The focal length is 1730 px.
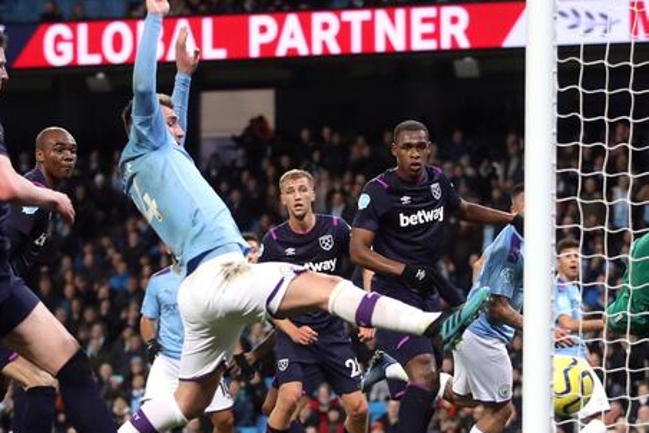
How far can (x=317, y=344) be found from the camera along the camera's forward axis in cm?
1231

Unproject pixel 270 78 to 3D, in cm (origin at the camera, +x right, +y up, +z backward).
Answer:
(-86, 219, -2727)

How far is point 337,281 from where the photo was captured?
7601 mm

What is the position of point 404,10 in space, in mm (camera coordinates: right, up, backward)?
(1035, 2650, -22181)

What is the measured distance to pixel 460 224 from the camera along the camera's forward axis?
2187 cm

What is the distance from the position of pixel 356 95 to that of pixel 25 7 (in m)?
5.29

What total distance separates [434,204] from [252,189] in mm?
12297

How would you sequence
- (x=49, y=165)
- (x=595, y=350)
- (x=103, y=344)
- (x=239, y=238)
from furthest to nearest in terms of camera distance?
(x=103, y=344)
(x=595, y=350)
(x=49, y=165)
(x=239, y=238)

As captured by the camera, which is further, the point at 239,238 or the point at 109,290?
the point at 109,290

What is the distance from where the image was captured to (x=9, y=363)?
10278mm

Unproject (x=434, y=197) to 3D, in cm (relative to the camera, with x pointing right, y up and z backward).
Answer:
(73, 13, -1137)

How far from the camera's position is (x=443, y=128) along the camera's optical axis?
25.5 m

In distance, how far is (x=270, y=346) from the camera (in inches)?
560

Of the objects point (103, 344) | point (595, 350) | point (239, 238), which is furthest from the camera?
point (103, 344)

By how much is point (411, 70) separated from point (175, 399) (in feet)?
59.9

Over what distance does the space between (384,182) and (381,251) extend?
18.1 inches

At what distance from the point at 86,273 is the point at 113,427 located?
1570 centimetres

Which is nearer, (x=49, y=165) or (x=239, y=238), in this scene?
(x=239, y=238)

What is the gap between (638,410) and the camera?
1501cm

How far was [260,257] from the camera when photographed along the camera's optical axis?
43.1 feet

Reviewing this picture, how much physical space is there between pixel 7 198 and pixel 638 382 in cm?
1092

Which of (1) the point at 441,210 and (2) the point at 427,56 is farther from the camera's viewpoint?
(2) the point at 427,56

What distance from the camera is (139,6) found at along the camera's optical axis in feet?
81.3
